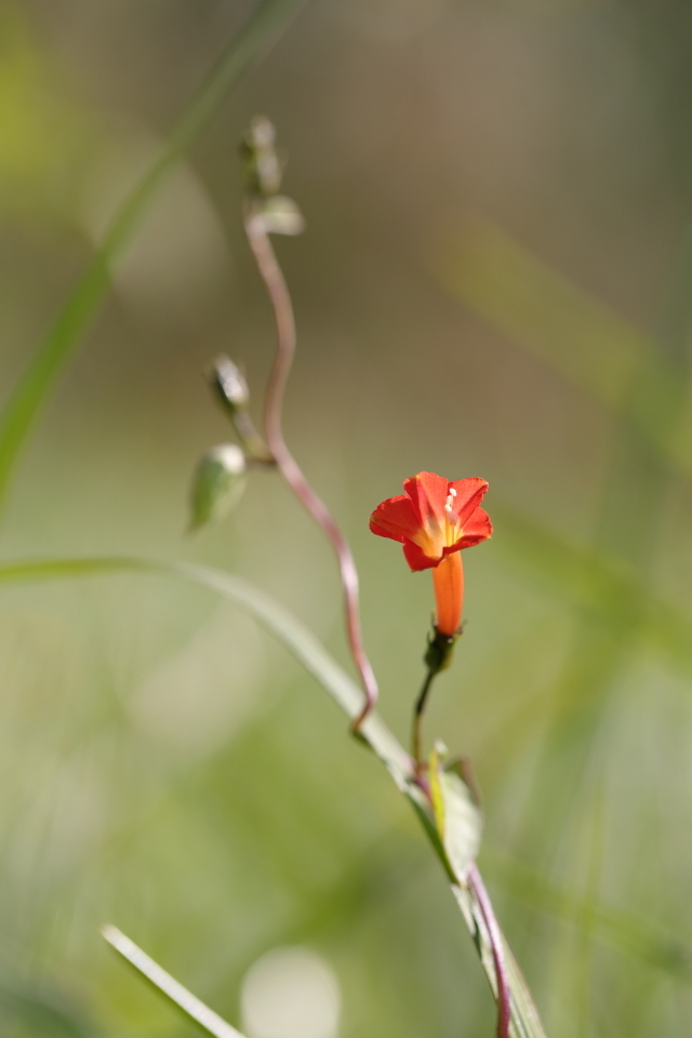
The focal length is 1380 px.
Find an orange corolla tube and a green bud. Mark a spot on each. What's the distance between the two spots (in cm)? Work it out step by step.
Orange corolla tube: pixel (437, 535), depth ≈ 19.9 cm
Green bud: pixel (217, 484), depth ≈ 23.4 cm
Difference across the image ≈ 3.6 cm
Depth difference = 23.4 − 19.9 = 3.5 cm
Distance = √(difference across the image² + depth difference²) = √(3.6² + 3.5²) = 5.0 cm
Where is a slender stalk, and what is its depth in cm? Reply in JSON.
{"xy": [284, 452], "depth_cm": 24.2}
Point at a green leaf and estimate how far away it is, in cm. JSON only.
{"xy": [454, 816], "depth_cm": 19.5}
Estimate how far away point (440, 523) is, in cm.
20.0
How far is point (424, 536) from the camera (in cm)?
19.9
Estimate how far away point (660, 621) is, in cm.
29.9
